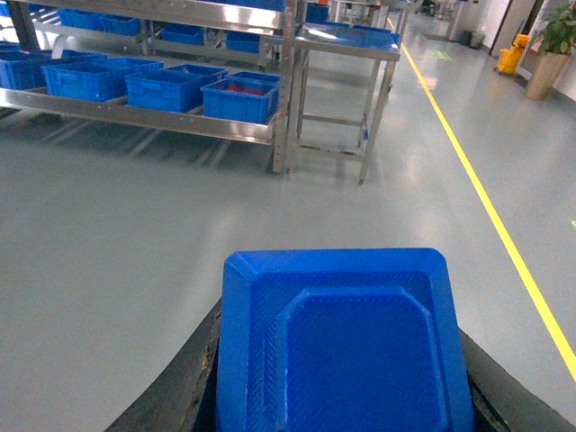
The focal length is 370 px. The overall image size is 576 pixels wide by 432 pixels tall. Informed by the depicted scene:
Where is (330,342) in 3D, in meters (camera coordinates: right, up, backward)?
(0.006, -0.021, -0.065)

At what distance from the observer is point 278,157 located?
2.22 metres

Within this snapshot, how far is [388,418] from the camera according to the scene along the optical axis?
65 mm

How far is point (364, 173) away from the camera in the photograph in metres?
2.26

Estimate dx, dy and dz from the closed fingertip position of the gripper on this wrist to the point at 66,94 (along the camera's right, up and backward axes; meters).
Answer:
(-1.264, 0.733, -1.878)

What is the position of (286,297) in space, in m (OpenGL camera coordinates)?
(-0.002, -0.013, -0.066)

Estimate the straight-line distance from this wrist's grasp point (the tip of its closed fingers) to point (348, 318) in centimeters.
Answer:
3.5

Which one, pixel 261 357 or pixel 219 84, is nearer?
pixel 261 357

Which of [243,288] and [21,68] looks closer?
[243,288]

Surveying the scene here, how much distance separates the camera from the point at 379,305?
0.07 meters

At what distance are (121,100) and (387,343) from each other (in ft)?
7.66

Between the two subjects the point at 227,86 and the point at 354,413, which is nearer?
the point at 354,413

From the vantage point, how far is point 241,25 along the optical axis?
5.506 feet

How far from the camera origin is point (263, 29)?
168.1cm

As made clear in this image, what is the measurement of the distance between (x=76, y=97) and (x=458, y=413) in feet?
7.86

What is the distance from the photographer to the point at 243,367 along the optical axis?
0.215 ft

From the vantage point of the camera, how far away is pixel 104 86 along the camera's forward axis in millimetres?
1992

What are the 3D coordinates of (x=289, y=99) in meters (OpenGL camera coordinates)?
(-0.038, 0.708, -2.051)

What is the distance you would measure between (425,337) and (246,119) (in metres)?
2.01

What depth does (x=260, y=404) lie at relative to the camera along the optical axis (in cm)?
6.3

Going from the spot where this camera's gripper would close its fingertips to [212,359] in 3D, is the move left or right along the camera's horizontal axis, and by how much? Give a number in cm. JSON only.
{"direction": "left", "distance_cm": 2.5}

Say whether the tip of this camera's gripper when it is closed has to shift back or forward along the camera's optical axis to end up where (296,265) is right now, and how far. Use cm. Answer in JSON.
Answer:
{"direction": "back", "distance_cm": 3.2}

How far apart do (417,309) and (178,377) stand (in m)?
0.05
